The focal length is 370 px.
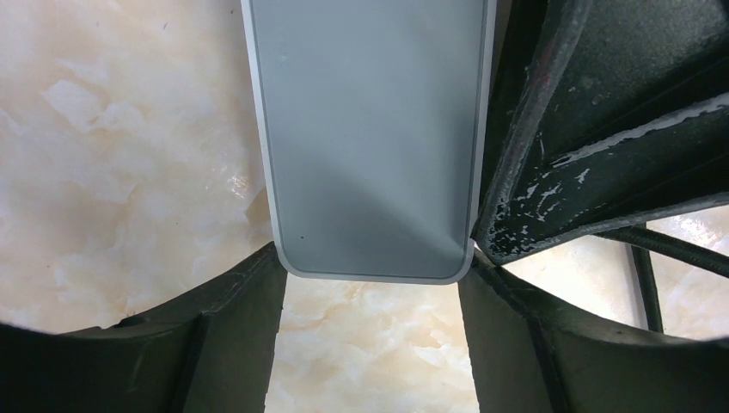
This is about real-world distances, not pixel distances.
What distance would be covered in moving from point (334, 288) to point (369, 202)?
6.4 centimetres

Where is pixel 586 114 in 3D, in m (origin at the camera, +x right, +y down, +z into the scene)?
(0.050, -0.021, 0.085)

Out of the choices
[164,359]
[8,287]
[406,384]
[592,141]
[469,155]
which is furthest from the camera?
[406,384]

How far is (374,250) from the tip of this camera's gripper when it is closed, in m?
0.02

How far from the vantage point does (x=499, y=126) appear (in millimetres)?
119

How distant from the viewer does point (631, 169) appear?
3.49 inches

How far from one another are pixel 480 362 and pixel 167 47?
5.77 inches

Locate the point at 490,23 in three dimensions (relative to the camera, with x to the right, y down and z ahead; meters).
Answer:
(0.032, -0.048, 0.097)

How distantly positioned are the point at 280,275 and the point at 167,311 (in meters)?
0.06

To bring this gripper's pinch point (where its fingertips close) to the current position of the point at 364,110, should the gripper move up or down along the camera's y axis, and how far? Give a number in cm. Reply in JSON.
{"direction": "up", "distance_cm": 4.8}

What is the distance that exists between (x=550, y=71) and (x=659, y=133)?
0.03 metres

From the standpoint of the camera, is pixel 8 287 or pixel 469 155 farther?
pixel 8 287

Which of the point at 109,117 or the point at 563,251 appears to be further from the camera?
the point at 563,251

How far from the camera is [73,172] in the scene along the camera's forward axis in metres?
0.14

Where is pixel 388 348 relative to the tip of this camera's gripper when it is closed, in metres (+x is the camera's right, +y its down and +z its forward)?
(0.009, 0.052, 0.037)

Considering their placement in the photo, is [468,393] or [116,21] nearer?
[116,21]

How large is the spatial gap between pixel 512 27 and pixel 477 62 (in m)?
0.02

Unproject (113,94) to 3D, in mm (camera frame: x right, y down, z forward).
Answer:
(-89, -39, 127)

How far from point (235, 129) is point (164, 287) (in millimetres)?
78

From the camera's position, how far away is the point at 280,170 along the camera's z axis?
0.395ft

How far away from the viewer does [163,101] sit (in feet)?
0.43

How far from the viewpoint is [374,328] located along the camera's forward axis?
7.11 inches

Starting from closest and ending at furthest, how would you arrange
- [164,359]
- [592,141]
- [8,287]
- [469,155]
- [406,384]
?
[164,359]
[592,141]
[469,155]
[8,287]
[406,384]

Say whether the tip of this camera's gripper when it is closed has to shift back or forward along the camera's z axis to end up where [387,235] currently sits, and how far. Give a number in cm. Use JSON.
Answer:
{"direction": "back", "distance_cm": 2.5}

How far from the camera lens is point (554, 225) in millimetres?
102

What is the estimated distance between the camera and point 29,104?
126 mm

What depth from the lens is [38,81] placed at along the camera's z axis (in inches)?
4.85
